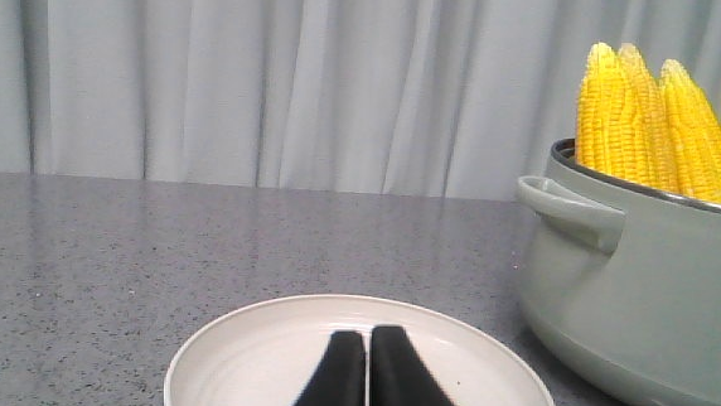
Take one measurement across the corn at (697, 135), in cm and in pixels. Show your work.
Real span ≈ 3.6 cm
Edge pixels: (673, 143), (720, 129)
Apparent span = sqrt((720 - 673)^2 + (143 - 129)^2) = 49 px
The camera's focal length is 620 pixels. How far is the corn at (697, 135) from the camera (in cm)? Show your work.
Depth = focal length * real span / apparent span = 620 * 3.6 / 49 = 45.6 cm
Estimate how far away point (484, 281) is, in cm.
54.7
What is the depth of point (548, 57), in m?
0.776
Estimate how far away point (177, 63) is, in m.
0.713
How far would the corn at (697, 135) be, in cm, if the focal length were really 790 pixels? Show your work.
Depth = focal length * real span / apparent span = 790 * 3.6 / 49 = 58.0 cm
